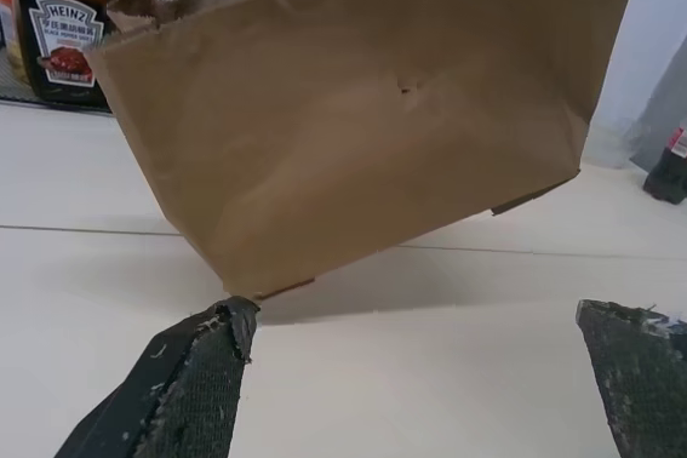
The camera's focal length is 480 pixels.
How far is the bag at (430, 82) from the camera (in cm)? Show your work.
True size ≈ 23.3 cm
Edges: (148, 180), (621, 17)
Size in the image = sqrt((621 - 148)^2 + (180 - 17)^2) = 500 px
Distance from the camera = focal length * true size / size in the image = 480 * 23.3 / 500 = 22.4 cm
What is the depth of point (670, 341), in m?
0.074
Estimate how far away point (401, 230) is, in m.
0.262
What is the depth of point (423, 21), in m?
0.210
